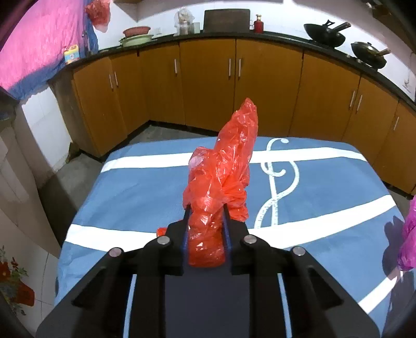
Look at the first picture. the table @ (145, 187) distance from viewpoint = 0.201 m
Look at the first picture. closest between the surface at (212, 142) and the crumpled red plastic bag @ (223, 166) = the crumpled red plastic bag @ (223, 166)
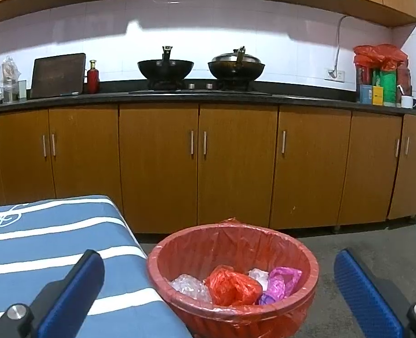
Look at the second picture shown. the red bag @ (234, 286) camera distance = 0.390 m
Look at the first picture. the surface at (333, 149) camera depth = 0.248 m
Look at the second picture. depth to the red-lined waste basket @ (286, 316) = 0.323 m
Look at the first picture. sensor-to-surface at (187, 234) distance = 0.085 m
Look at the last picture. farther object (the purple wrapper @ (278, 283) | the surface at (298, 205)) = the surface at (298, 205)
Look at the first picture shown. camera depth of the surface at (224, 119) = 1.064 m
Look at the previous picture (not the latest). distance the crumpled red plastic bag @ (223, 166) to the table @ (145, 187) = 0.122 m
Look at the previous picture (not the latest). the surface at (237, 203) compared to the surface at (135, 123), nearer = the surface at (237, 203)
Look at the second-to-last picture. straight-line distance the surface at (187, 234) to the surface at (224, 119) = 1.055 m
